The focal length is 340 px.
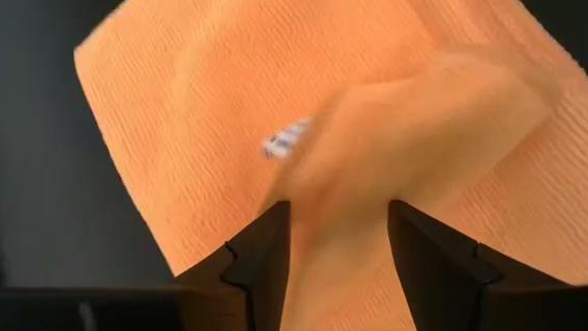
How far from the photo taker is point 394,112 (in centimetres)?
11.9

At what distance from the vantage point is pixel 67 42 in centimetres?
18.7

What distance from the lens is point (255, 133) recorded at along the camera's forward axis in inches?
5.66

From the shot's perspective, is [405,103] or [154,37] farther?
[154,37]

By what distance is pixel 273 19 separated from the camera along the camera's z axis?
143 millimetres

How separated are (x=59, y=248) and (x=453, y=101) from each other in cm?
21.3

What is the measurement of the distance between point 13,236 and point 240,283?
21.1cm

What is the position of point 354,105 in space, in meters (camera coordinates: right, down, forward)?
(0.023, -0.023, 0.126)

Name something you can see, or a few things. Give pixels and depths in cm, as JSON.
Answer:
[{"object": "yellow-orange towel", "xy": [391, 124], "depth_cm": 11.8}]

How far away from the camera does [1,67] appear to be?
0.20 m

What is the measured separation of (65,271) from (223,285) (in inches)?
7.07

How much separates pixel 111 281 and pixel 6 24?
0.16 meters

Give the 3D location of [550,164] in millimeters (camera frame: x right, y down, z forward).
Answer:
(91, 0, 115)

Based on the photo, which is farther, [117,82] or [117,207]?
[117,207]

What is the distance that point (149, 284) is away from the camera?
176 millimetres

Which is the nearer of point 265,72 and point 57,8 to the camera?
point 265,72

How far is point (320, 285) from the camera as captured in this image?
0.13 metres

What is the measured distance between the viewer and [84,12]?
0.18m
